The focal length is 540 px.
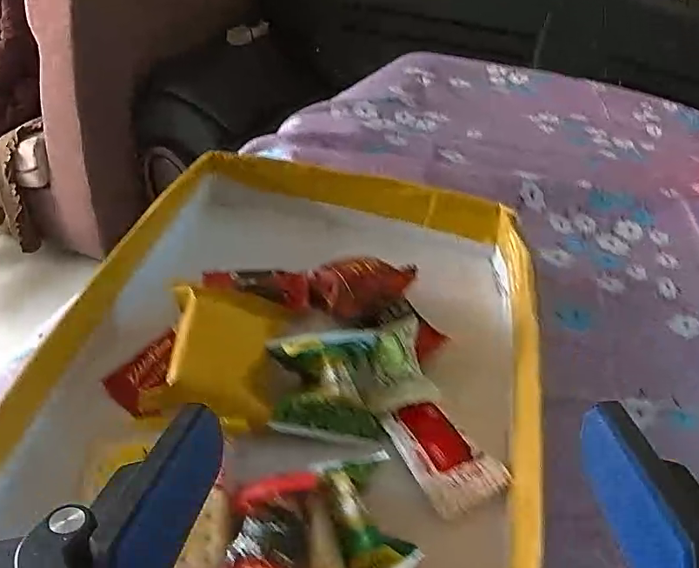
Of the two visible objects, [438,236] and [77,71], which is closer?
[438,236]

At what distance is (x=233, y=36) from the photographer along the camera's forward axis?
4.893 feet

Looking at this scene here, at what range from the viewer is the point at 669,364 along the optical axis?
0.296 metres

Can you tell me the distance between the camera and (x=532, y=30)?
136.3 cm

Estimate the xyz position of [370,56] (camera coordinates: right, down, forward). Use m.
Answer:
(0.055, -0.693, 1.533)

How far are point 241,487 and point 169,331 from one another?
10.3 centimetres

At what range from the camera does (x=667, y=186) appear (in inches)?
19.08

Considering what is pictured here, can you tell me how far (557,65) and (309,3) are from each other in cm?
79.6

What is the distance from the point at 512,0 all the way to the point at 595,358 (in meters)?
1.401

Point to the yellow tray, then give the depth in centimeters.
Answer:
[528,390], 24.4 centimeters

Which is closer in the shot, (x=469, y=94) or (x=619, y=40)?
(x=469, y=94)

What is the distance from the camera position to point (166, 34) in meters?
1.304

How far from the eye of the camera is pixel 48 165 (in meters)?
1.332

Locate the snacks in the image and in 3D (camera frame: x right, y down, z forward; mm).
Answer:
(323,390), at (-12, 49, 245)

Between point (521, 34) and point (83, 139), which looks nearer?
point (83, 139)

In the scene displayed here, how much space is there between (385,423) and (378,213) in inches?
6.66

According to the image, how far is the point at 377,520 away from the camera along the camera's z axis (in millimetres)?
218

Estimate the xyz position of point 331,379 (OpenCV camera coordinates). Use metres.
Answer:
(-0.009, 0.044, 0.246)

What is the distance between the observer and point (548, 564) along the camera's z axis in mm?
205
